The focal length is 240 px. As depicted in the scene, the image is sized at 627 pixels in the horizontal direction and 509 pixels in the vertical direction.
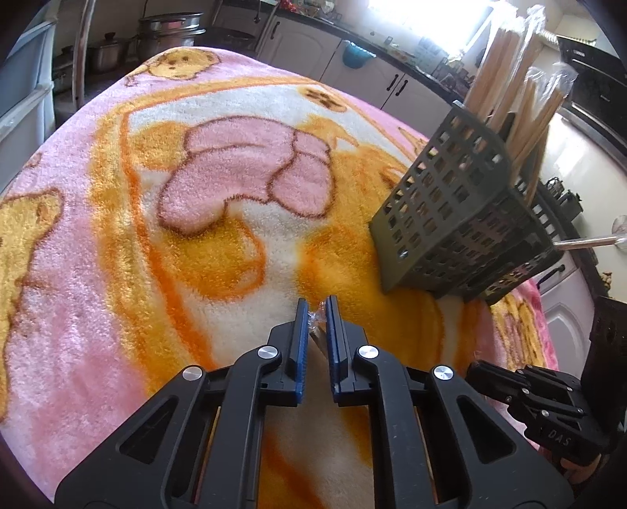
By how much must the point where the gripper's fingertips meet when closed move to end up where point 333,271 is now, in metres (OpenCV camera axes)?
(0.013, -0.021, 0.020)

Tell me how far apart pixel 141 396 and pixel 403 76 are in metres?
1.558

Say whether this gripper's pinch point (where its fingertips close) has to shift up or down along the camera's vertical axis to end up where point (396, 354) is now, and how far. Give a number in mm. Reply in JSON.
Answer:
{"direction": "down", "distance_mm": 30}

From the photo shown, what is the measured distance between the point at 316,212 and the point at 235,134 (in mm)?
107

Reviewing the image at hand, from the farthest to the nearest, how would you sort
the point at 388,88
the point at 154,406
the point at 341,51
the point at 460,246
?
the point at 388,88, the point at 341,51, the point at 460,246, the point at 154,406

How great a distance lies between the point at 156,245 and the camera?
0.361 ft

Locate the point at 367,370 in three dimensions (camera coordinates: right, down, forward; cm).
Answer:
(1.8, 3.9, 7.1)

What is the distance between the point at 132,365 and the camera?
7.4 cm

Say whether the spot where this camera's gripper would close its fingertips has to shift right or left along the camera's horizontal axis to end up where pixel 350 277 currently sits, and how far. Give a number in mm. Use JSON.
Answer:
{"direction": "right", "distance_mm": 24}

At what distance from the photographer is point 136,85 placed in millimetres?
184

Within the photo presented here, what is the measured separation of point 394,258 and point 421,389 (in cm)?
10.6

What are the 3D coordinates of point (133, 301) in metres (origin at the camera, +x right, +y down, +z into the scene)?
(-0.085, 0.024, 0.090)

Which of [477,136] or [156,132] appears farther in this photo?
[156,132]

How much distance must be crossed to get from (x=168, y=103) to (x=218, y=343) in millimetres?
241

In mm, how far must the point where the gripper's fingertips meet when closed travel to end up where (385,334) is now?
49

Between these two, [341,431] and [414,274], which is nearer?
[341,431]

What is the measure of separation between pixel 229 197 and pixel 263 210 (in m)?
0.025

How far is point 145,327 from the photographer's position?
0.086 meters

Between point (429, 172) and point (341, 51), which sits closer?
point (429, 172)

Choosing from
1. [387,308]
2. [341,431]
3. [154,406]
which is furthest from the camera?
[387,308]

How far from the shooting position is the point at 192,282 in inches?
4.28

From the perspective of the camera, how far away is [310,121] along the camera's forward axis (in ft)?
0.878

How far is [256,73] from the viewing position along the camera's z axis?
326mm

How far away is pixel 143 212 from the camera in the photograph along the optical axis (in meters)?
0.116

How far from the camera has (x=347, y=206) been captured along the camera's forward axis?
0.645 feet

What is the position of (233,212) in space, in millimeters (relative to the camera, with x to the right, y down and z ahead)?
(-49, -23, 144)

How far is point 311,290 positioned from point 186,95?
0.833ft
